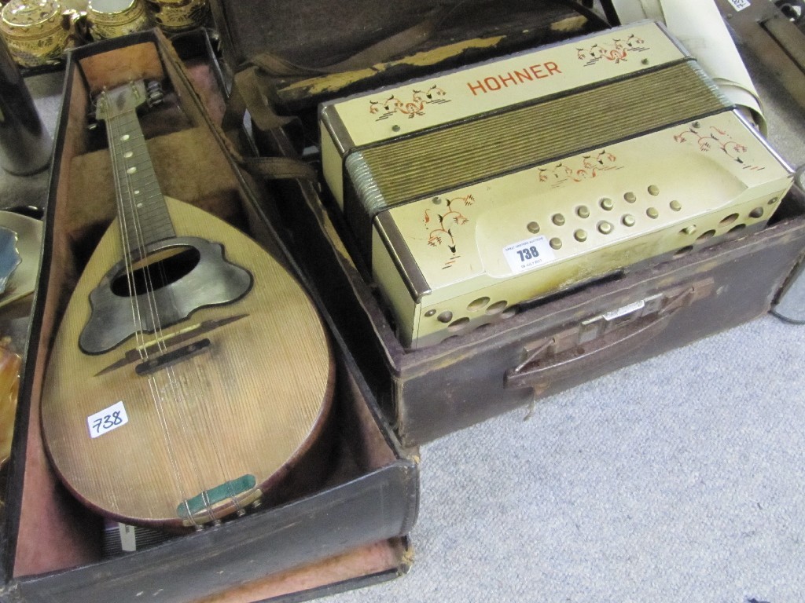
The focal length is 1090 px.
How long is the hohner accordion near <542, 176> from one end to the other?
I make the hohner accordion near <542, 176> about 26.7 cm.

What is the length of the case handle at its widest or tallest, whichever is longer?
15.2 cm or so.

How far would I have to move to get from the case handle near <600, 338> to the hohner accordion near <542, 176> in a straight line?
Looks like 12.1 cm.

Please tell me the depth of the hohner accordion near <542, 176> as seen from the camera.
68.9 cm from the camera.

